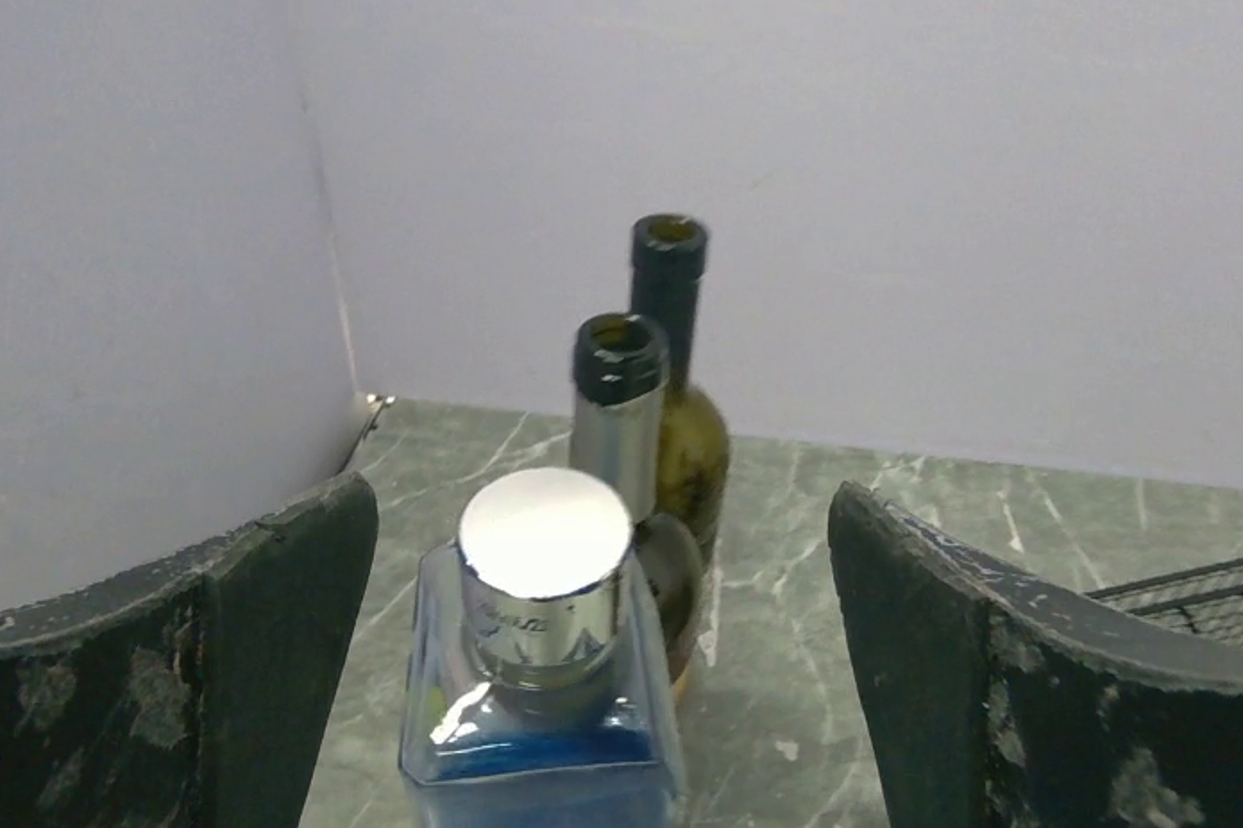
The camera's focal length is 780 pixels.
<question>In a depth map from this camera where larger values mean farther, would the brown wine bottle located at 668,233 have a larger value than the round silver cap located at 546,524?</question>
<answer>Yes</answer>
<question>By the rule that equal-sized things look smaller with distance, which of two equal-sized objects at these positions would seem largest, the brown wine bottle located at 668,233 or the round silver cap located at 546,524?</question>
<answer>The round silver cap</answer>
